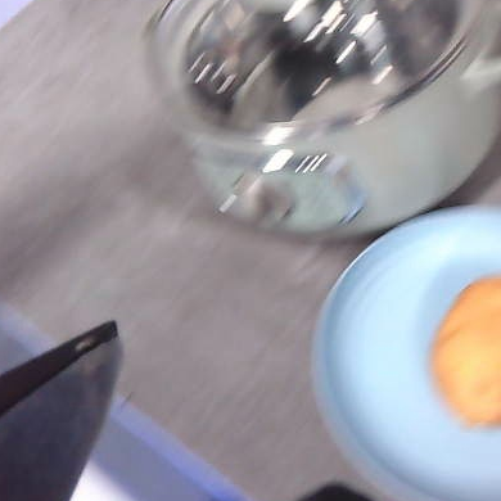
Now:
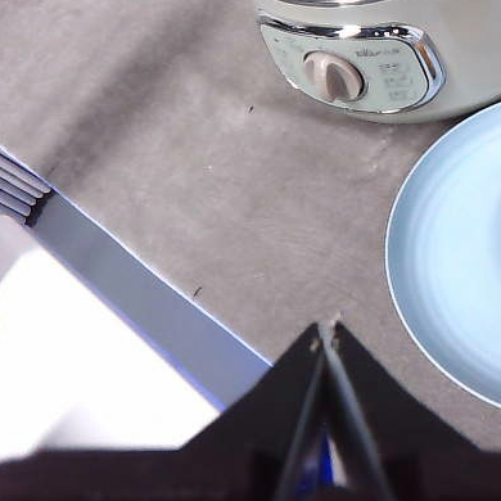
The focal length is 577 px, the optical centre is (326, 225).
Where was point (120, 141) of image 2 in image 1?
[49, 253]
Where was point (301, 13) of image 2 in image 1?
[233, 144]
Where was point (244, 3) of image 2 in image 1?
[178, 126]
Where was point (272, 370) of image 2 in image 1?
on the gripper
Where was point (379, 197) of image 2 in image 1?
[308, 306]
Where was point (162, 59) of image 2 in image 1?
[97, 174]
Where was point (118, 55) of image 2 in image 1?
[52, 169]
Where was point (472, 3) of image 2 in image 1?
[385, 139]
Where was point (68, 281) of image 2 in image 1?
out of view
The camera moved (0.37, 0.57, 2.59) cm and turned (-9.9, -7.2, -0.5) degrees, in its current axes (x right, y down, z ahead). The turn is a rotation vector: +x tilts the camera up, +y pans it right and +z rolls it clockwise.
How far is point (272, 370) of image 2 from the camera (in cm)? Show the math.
Match in image 1: it moves with the camera, so can't triangulate
Depth by eye ≈ 10.4 cm
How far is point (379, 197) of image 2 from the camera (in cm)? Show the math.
Match in image 1: (308, 306)
Lens distortion: small
Without the rotation = (308, 306) rotated by (9.9, 7.2, 0.5) degrees = (380, 206)
Parallax in y = 206 - 197 = 9 px, too small to triangulate
Depth by eye ≈ 40.9 cm
